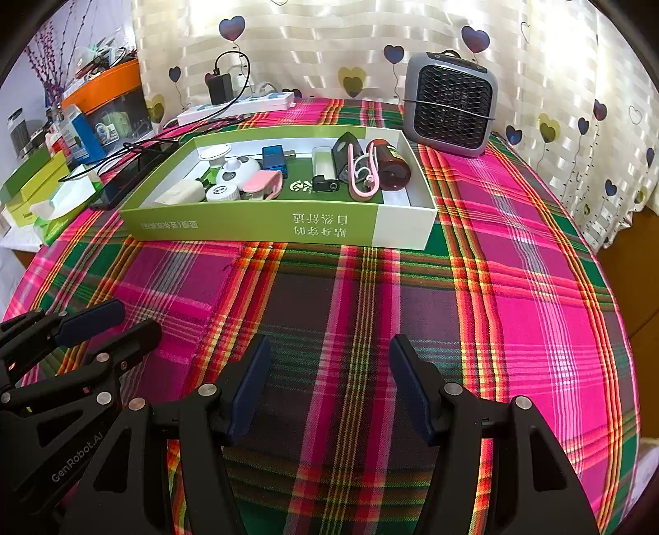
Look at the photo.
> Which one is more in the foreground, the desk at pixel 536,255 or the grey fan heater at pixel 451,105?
desk
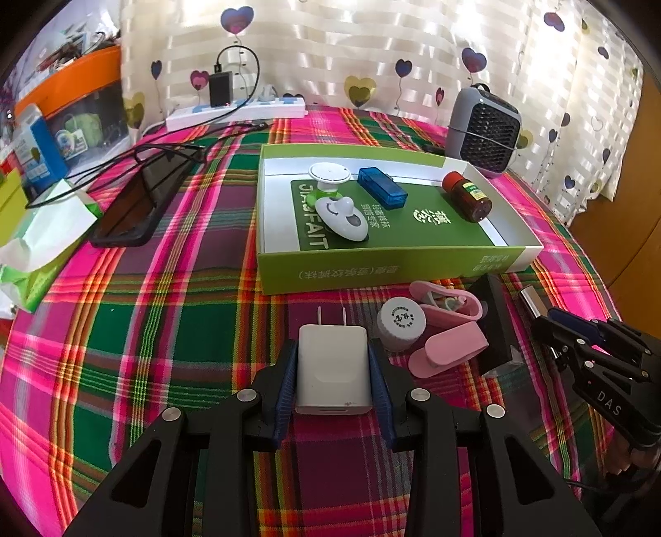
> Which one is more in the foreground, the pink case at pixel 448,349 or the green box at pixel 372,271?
pink case
